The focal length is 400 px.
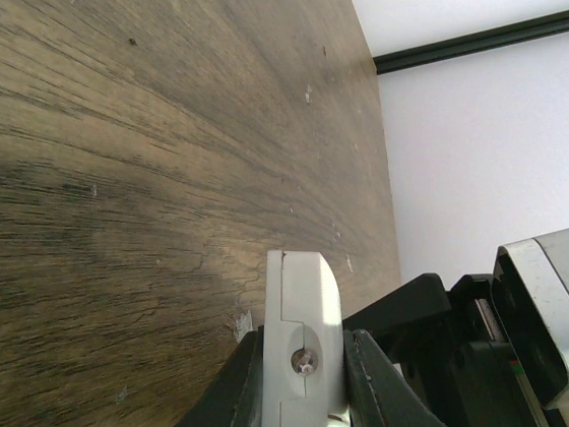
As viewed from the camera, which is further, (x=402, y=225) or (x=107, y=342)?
(x=402, y=225)

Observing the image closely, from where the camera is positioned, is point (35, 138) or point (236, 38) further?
point (236, 38)

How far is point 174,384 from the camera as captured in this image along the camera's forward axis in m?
0.118

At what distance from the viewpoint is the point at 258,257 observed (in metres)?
0.182

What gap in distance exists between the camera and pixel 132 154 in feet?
0.376

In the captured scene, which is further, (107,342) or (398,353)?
(398,353)

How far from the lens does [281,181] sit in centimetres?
22.3

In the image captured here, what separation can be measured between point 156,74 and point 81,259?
66mm

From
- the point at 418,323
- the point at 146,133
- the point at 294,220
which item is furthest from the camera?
the point at 294,220

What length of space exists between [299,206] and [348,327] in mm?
99

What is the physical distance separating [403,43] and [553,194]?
15.84 inches

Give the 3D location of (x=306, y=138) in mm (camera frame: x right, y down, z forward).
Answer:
(16, -53, 280)

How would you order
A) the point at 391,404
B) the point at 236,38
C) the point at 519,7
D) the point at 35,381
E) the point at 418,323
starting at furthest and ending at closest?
the point at 519,7
the point at 236,38
the point at 418,323
the point at 35,381
the point at 391,404

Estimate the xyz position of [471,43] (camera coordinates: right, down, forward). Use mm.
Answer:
(373, -339, 765)

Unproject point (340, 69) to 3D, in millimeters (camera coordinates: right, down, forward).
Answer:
(64, -162, 443)

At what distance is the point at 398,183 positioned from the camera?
0.796 meters

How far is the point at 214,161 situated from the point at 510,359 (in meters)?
0.138

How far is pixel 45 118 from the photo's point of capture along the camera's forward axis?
9.0 cm

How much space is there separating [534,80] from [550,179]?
7.71 inches

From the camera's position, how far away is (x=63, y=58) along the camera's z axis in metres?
0.096

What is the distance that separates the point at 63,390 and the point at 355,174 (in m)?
0.376

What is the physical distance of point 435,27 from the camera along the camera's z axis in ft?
2.408

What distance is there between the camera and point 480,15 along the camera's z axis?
0.711 metres
